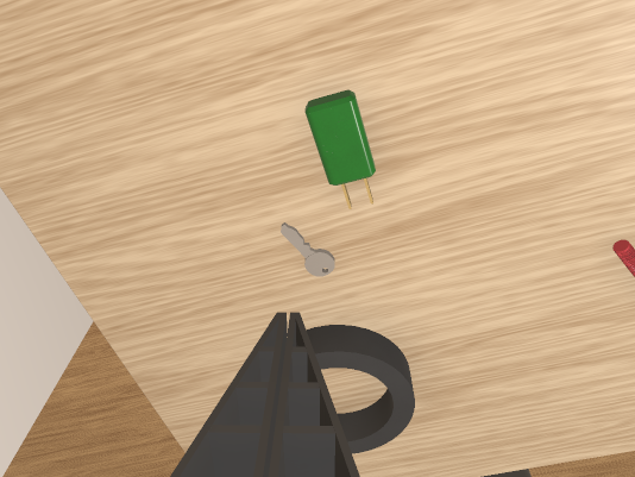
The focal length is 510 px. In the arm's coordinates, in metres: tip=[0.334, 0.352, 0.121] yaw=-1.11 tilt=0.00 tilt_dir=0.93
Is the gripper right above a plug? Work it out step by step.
Plug: at (341, 139)
Where the gripper would land: (310, 121)
Gap right in the image ~ 0.017 m
Gap up in the image ~ -0.009 m
Image right, in the arm's axes = (cos(yaw), sin(yaw)) = (cos(-1.11), sin(-1.11)) = (0.445, -0.896)
Image up, in the arm's axes = (-sin(yaw), cos(yaw)) = (0.896, 0.445)
Move = gap right * image right + gap up * image up = 0.017 * (0.445, -0.896) + (-0.009) * (0.896, 0.445) = (0.000, -0.019) m
Target = tip + move = (0.334, 0.352) + (0.000, -0.019) = (0.334, 0.333) m
Distance to move = sqrt(0.000**2 + (-0.019)**2) = 0.019 m
Lined up (within 0.02 m)? 0.019 < 0.02, so yes
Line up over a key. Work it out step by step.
Key: at (309, 253)
Where the gripper would land: (310, 121)
Gap right in the image ~ -0.002 m
Gap up in the image ~ -0.091 m
Image right, in the arm's axes = (cos(yaw), sin(yaw)) = (cos(-1.11), sin(-1.11)) = (0.445, -0.896)
Image up, in the arm's axes = (-sin(yaw), cos(yaw)) = (0.896, 0.445)
Move = gap right * image right + gap up * image up = -0.002 * (0.445, -0.896) + (-0.091) * (0.896, 0.445) = (-0.082, -0.039) m
Target = tip + move = (0.334, 0.352) + (-0.082, -0.039) = (0.252, 0.313) m
Distance to move = sqrt((-0.082)**2 + (-0.039)**2) = 0.091 m
Lined up to begin with (within 0.02 m)? 0.091 >= 0.02, so no
